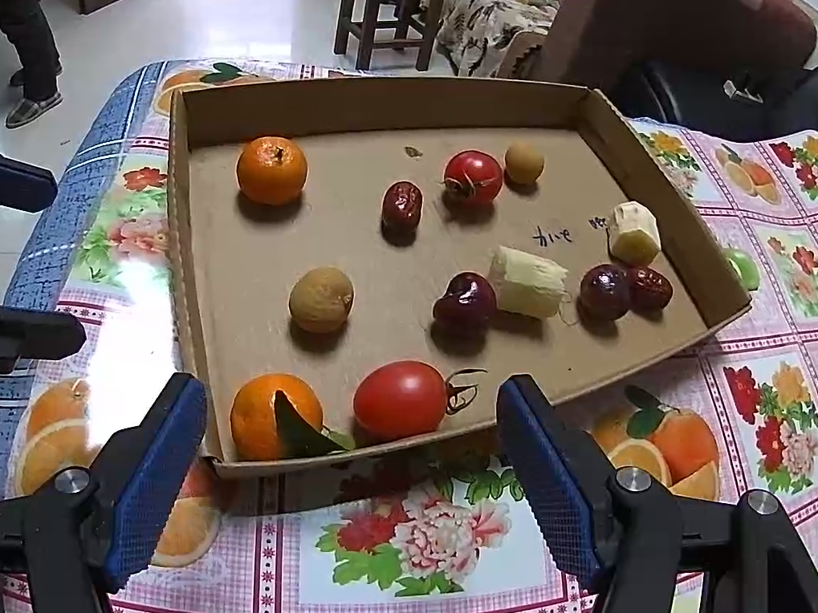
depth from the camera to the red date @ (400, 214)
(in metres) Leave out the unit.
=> 0.246
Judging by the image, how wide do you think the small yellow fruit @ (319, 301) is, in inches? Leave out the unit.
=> 1.0
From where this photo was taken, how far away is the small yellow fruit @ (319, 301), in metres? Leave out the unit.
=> 0.201
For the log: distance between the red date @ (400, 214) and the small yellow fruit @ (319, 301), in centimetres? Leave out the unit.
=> 7.0
